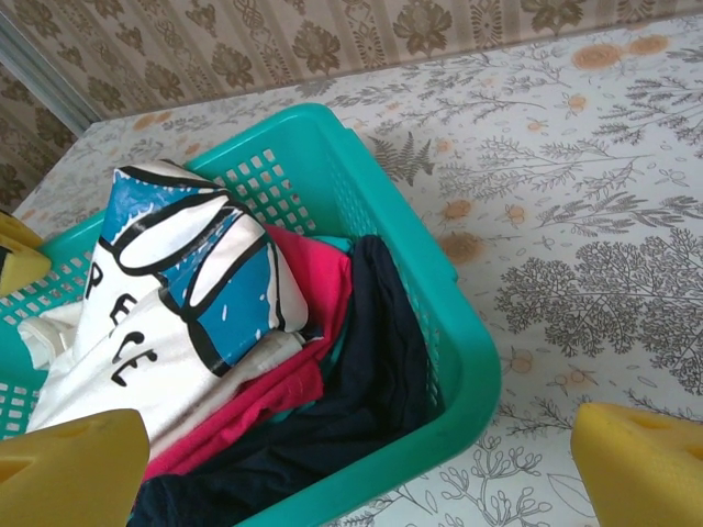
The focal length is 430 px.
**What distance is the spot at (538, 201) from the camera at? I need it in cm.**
32.0

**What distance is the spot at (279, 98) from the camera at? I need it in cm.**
55.5

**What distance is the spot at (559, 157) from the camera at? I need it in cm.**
33.8

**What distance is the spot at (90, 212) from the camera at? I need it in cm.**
54.9

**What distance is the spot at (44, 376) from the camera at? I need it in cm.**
35.8

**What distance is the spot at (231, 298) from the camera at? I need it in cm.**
21.5

